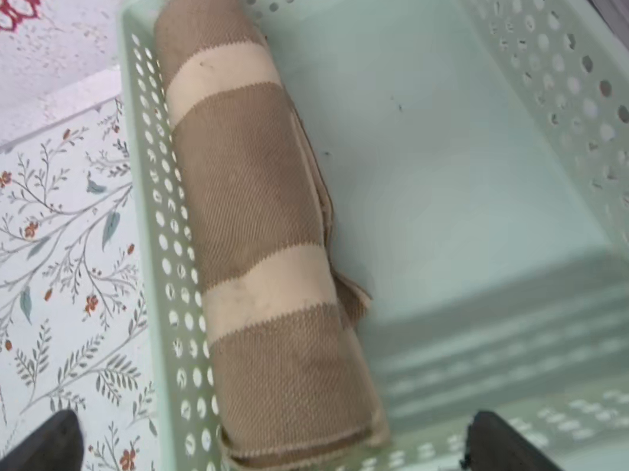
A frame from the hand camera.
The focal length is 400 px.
Which direction of camera yaw, left or right, would take the mint-green basket located at [603, 138] farther from the middle of the image? Left.
Which way, left or right, should the mint-green basket located at [603, 138] be pushed, as seen from the camera, to bring it to the middle of the picture? Left.
